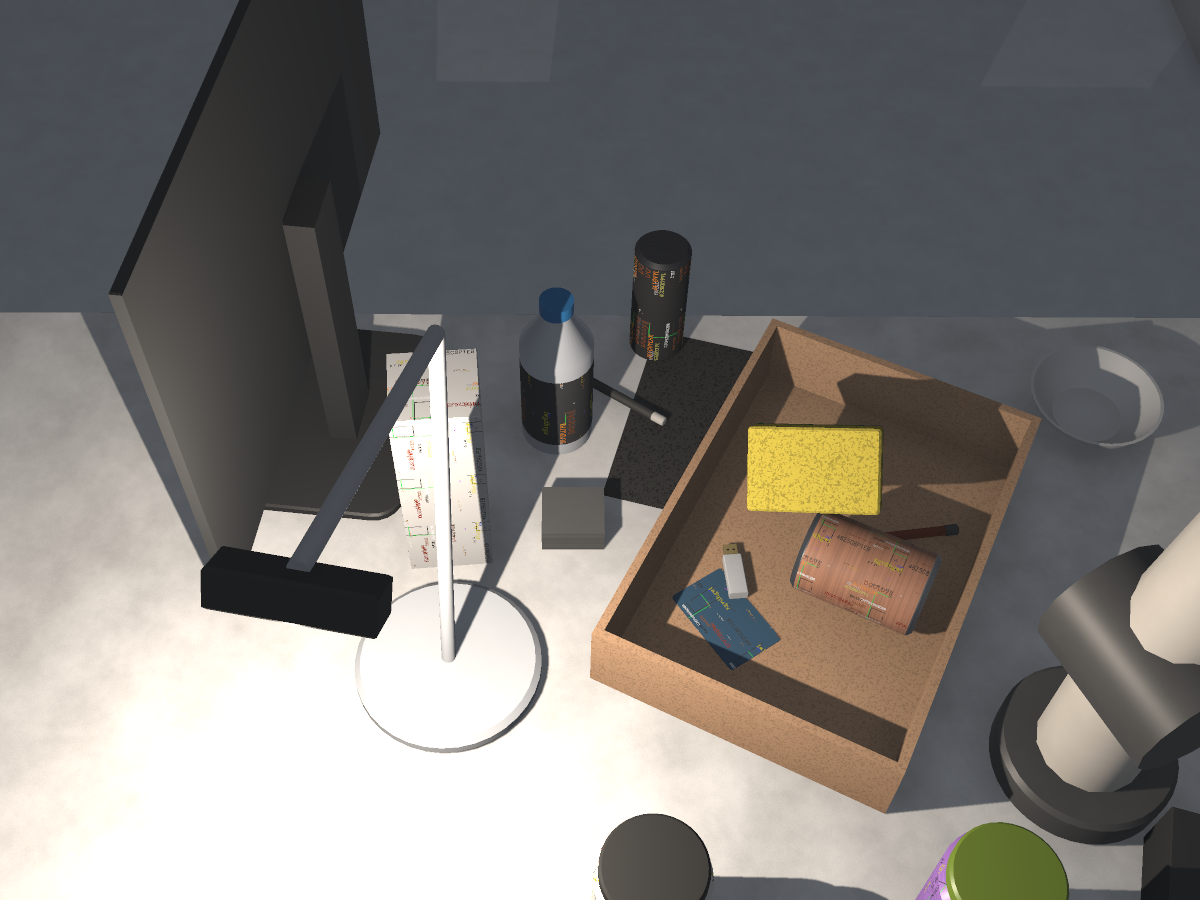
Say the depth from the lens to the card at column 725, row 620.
Approximately 3.8 feet

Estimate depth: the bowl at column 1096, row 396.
Approximately 4.3 feet

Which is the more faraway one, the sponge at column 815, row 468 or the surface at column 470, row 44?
The surface at column 470, row 44

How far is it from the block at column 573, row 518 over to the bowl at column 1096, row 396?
Approximately 1.8 feet

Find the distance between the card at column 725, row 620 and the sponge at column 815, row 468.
Approximately 0.5 feet

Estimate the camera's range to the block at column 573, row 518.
Approximately 3.9 feet

